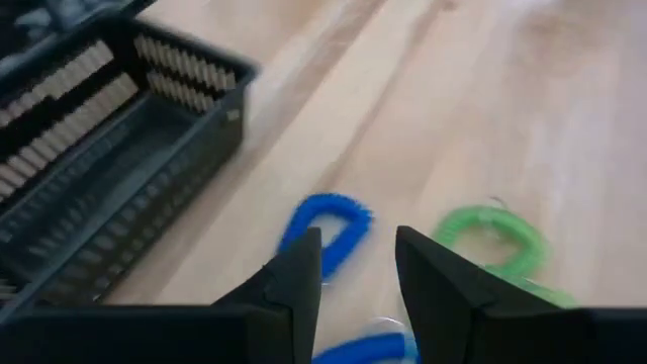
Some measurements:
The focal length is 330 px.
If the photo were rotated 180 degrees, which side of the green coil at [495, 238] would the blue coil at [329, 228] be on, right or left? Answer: Right
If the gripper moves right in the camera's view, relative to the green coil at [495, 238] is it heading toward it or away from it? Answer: Toward it
